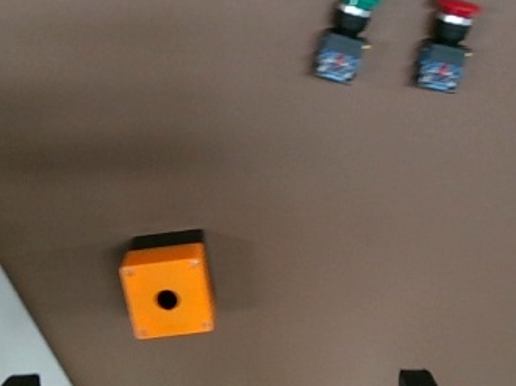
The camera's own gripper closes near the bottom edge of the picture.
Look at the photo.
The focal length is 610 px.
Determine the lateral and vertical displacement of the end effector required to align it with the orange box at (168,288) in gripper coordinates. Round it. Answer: 7 centimetres to the left / 10 centimetres down
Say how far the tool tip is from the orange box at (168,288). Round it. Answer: 40 centimetres
